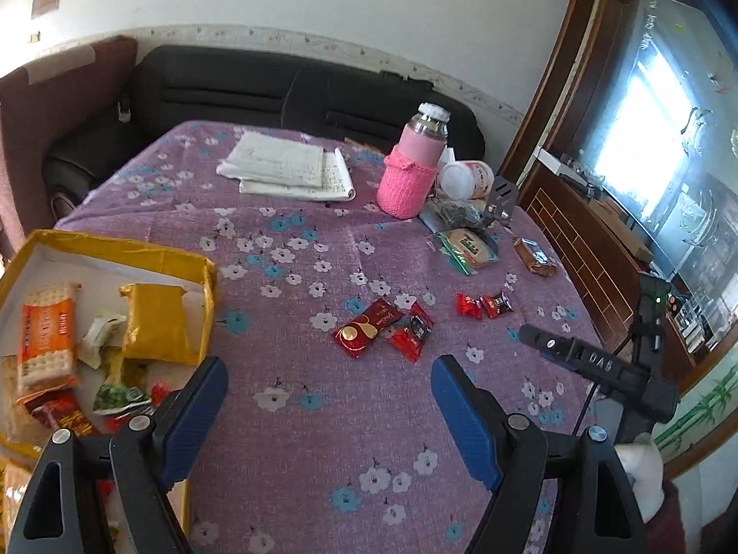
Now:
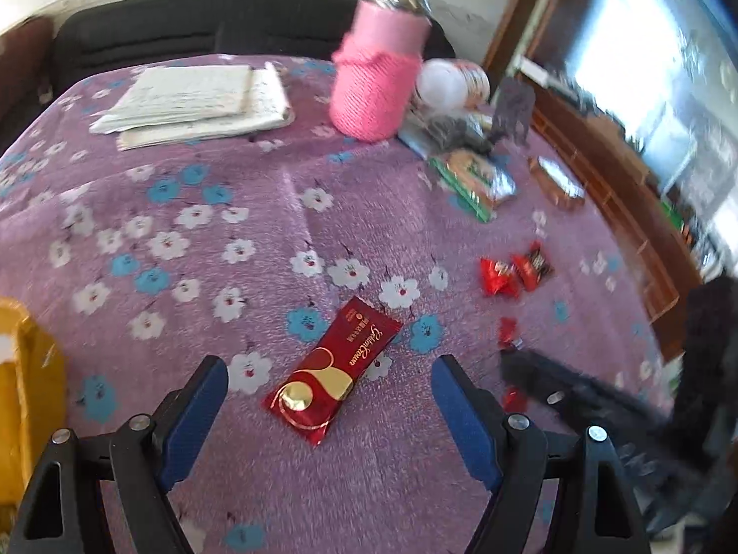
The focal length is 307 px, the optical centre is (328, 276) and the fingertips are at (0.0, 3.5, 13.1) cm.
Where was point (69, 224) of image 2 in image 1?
[218, 229]
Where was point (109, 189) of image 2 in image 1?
[247, 215]
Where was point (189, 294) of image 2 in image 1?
[295, 281]
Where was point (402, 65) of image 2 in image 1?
[426, 171]
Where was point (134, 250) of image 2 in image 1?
[261, 254]
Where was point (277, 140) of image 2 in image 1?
[345, 210]
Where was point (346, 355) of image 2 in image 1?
[375, 321]
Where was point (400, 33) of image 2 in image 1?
[426, 151]
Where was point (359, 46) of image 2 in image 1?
[400, 156]
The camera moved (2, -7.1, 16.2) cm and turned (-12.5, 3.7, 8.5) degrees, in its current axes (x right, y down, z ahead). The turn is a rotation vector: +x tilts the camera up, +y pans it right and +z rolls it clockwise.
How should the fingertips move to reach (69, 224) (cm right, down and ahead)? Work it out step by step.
Match in image 1: (218, 229)
Lens distortion: too large to triangulate
Depth ≈ 15.9 cm
Right of the camera ≈ -18.6 cm
Down from the camera ≈ -3.7 cm
From the fingertips = (right, down, depth) - fingertips = (-18.6, -3.7, 15.9) - (0.0, 3.5, 13.1) = (-18.6, -7.2, 2.8) cm
Between the fingers? no
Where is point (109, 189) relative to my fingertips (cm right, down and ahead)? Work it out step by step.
Match in image 1: (247, 215)
Lens distortion: too large to triangulate
Depth ≈ 17.4 cm
Right of the camera ≈ -15.9 cm
Down from the camera ≈ -6.3 cm
From the fingertips = (right, down, depth) - fingertips = (-15.9, -6.3, 17.4) - (0.0, 3.5, 13.1) = (-15.9, -9.8, 4.3) cm
Between the fingers? no
